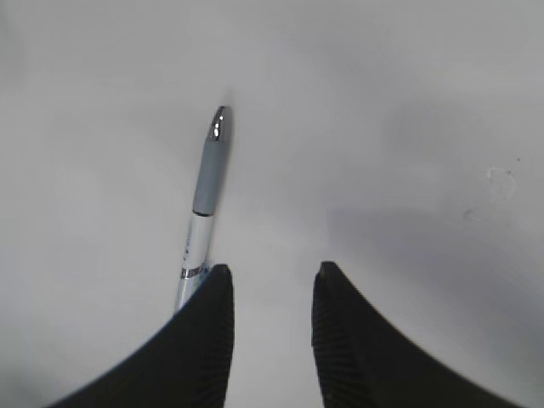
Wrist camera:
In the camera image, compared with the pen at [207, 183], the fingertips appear lower.
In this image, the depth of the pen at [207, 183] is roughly 20.6 cm.
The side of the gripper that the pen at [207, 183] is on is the left.
